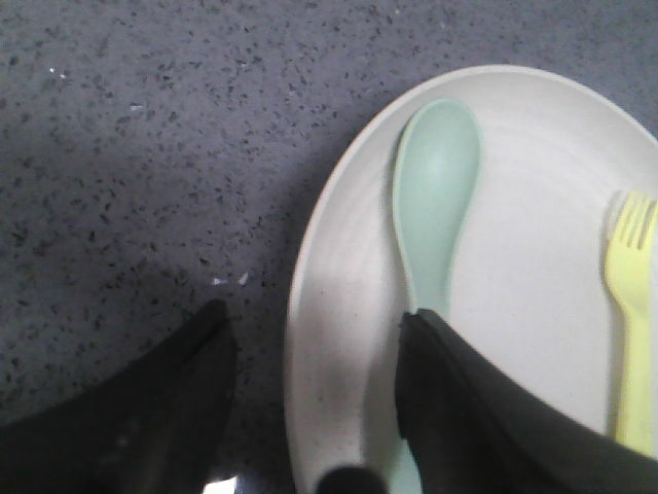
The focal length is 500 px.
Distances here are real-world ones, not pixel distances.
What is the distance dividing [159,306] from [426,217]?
0.308ft

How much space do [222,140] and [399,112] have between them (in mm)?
61

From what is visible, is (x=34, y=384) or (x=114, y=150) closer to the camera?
(x=34, y=384)

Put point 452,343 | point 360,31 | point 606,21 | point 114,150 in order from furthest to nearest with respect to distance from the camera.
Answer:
point 606,21
point 360,31
point 114,150
point 452,343

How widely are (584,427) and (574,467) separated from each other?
12mm

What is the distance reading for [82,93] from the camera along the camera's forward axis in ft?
0.52

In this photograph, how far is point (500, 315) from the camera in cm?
20.1

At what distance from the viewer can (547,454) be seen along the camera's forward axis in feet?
0.22

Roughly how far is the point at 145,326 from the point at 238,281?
3.1 cm

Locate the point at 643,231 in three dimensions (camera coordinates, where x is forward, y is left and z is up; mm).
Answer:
(228, -140, -3)

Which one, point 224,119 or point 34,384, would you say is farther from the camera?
point 224,119

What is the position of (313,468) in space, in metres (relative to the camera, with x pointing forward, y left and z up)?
(0.152, 0.005, -0.073)

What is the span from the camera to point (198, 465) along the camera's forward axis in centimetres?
9.8

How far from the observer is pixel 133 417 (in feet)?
0.23

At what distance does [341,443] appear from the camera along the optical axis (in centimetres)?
16.4

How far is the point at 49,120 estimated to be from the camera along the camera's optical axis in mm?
152

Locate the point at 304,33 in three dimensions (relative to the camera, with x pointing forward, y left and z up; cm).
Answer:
(19.8, 1.0, 7.4)

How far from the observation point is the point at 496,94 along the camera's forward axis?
0.20 metres

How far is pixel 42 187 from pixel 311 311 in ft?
0.29

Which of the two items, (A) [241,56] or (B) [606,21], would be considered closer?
(A) [241,56]

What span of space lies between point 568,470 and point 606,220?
0.640 feet

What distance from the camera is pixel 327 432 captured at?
0.16 meters

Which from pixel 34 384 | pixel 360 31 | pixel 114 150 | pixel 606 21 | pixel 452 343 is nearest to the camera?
pixel 452 343
